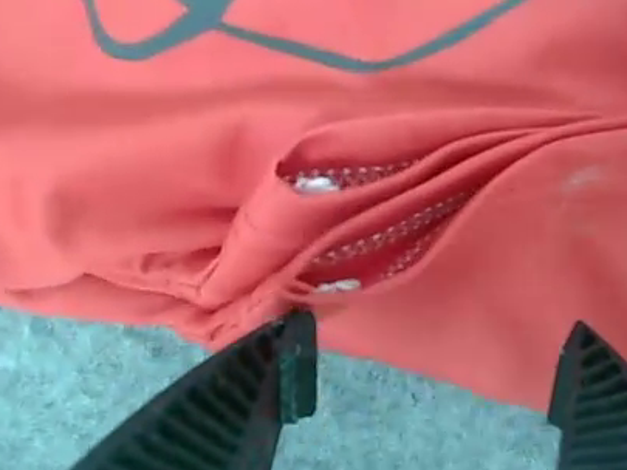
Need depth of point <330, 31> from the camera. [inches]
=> Around 5.5 inches.
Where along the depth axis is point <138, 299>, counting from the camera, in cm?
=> Around 15.7 centimetres.
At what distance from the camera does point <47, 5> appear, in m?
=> Around 0.147 metres.
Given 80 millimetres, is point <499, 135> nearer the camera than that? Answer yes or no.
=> No.
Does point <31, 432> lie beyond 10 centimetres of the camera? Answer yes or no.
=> Yes.
